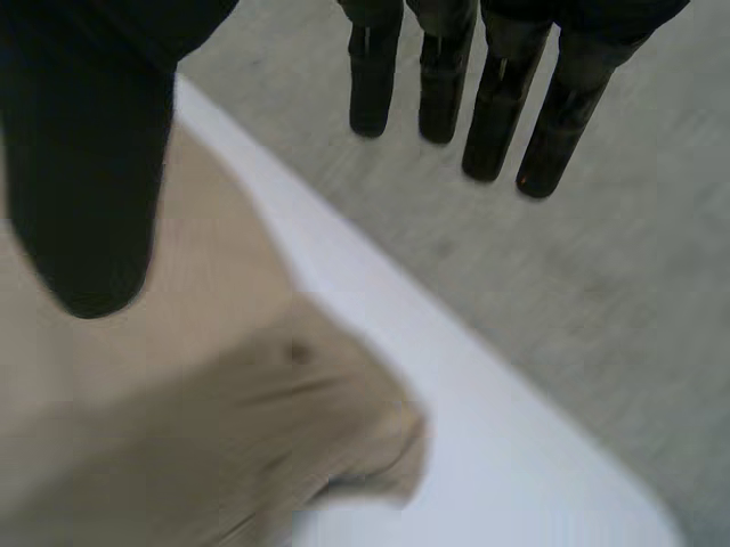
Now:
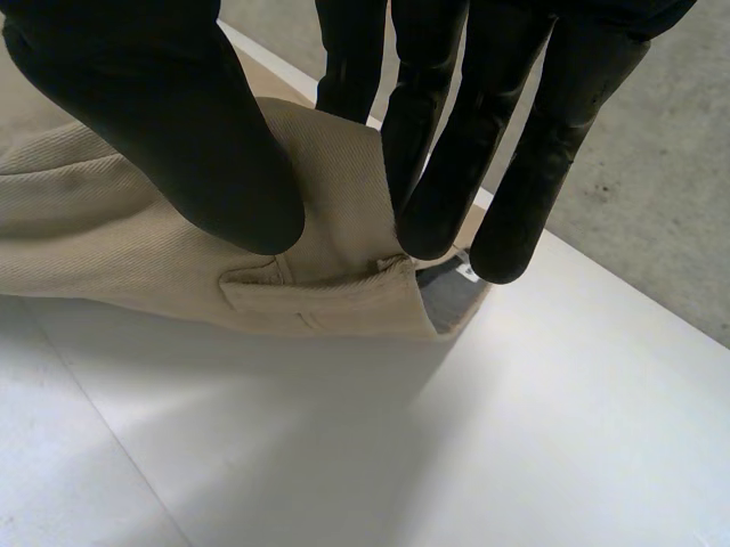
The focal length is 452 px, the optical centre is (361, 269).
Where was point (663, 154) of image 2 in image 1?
[491, 224]
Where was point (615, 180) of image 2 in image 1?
[456, 239]
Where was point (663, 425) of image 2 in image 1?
[444, 449]
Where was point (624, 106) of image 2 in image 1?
[467, 181]
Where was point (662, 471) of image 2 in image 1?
[431, 485]
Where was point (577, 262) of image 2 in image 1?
[420, 304]
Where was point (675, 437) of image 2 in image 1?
[451, 458]
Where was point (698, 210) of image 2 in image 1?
[511, 272]
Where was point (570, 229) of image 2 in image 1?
[419, 274]
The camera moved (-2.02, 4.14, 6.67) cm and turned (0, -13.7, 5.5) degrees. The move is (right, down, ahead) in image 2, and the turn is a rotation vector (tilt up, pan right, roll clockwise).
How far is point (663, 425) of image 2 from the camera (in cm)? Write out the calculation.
In image 1: (444, 449)
Lens distortion: small
With the camera's turn undone = (444, 449) rotated by (0, 13.7, -5.5) degrees = (582, 449)
Parallax in x = 582 - 663 = -81 px
Pixels from centre = 582 - 361 = 221 px
Depth = (focal length * move right - pixels from centre * move ahead) / parallax = (452 * (-2.02) - 221 * 6.67) / (-81) = (-913.04 - 1474.07) / (-81) = -2387.11 / (-81) = 29.5 cm
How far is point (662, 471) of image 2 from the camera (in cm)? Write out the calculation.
In image 1: (431, 485)
Lens distortion: small
With the camera's turn undone = (431, 485) rotated by (0, 13.7, -5.5) degrees = (571, 488)
Parallax in x = 571 - 662 = -91 px
Pixels from centre = 571 - 361 = 210 px
Depth = (focal length * move right - pixels from centre * move ahead) / parallax = (452 * (-2.02) - 210 * 6.67) / (-91) = (-913.04 - 1400.7) / (-91) = -2313.74 / (-91) = 25.4 cm
